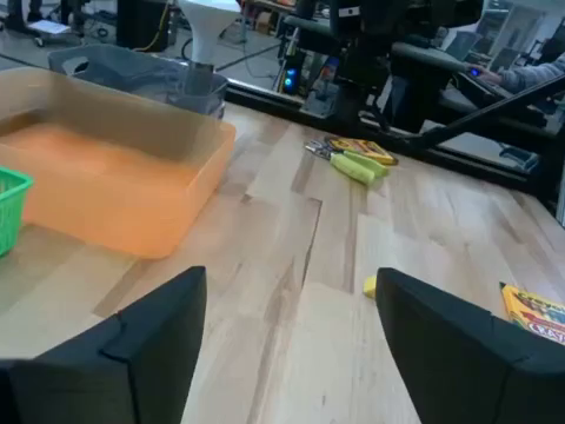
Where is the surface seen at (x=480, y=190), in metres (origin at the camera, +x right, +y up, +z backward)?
(0.324, 0.036, -0.646)

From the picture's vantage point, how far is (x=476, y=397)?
68mm

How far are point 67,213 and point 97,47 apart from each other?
1.175 feet

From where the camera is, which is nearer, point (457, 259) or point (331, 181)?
point (457, 259)

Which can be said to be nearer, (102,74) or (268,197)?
(268,197)

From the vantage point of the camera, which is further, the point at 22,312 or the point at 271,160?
the point at 271,160

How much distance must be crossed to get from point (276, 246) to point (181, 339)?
280 millimetres

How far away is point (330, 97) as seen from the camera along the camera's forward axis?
729 millimetres

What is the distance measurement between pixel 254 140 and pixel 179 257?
0.307 m

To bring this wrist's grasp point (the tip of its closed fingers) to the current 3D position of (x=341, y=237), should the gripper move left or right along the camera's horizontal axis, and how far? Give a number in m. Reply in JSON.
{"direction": "right", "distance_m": 0.059}

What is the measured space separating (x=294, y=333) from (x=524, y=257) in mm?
349

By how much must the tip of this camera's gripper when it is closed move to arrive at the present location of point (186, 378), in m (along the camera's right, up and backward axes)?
(-0.025, -0.018, 0.023)

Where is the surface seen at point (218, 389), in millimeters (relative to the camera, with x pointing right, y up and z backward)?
(-38, -105, -222)

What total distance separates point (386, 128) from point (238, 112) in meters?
0.274

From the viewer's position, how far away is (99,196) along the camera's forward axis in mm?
279

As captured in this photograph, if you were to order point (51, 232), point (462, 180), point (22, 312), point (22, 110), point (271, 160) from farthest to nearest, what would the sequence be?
1. point (462, 180)
2. point (271, 160)
3. point (22, 110)
4. point (51, 232)
5. point (22, 312)

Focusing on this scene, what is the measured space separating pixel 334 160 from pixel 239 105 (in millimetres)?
252

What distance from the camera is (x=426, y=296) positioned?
87mm

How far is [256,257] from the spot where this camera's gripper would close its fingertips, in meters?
0.232

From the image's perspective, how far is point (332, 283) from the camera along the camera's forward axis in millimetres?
337

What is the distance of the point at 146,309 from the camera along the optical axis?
7.6cm

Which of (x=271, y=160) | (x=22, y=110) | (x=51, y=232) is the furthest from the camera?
(x=271, y=160)

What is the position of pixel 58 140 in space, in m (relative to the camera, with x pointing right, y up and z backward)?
(-0.261, 0.083, -0.426)

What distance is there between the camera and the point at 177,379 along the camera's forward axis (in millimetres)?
80

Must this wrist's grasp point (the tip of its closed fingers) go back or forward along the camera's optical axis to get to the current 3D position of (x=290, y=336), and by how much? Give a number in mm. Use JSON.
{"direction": "forward", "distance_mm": 166}

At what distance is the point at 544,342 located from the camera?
0.067 metres

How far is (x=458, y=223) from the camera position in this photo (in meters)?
0.513
